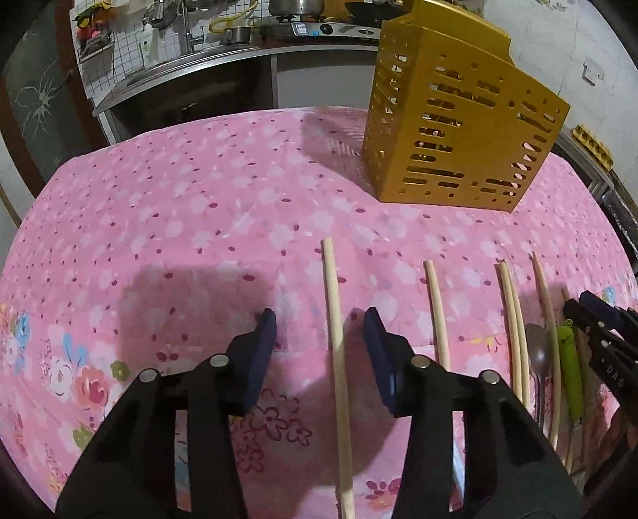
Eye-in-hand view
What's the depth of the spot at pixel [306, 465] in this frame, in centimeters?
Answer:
I'd say 8.2 cm.
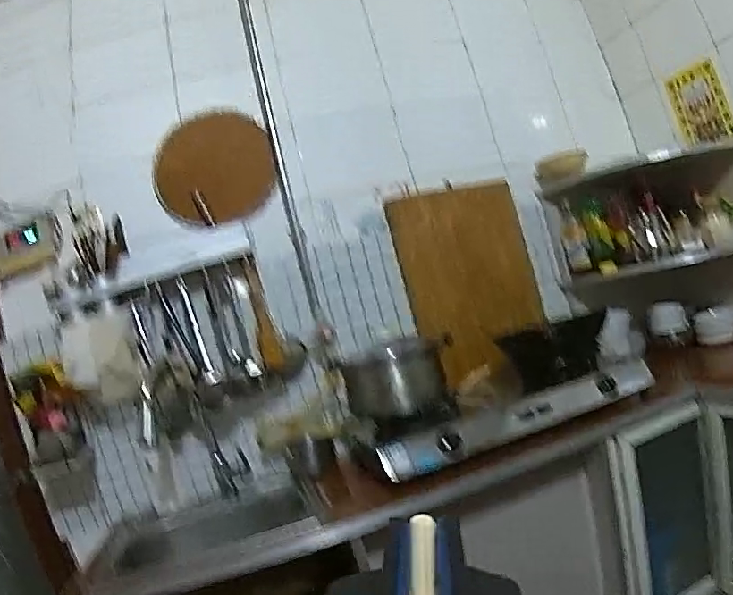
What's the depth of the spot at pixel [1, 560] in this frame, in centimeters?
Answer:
I'd say 129.3 cm.
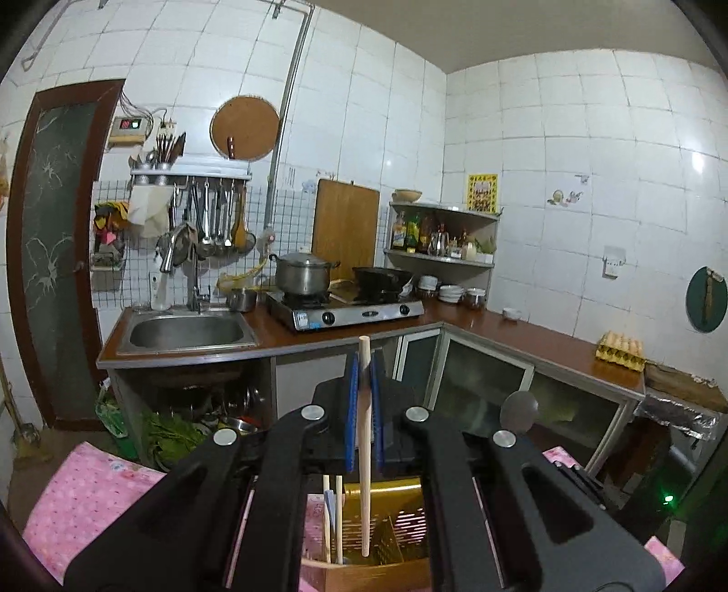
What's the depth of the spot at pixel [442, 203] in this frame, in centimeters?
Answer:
I'd say 206.8 cm.
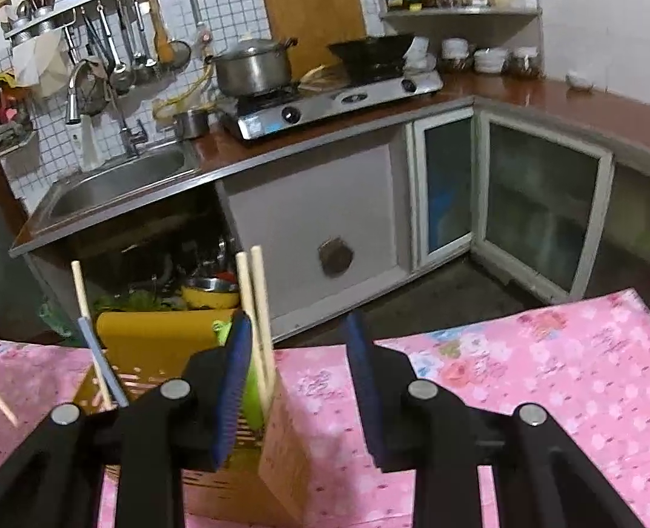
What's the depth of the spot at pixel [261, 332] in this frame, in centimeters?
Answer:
I'd say 21.4 cm.
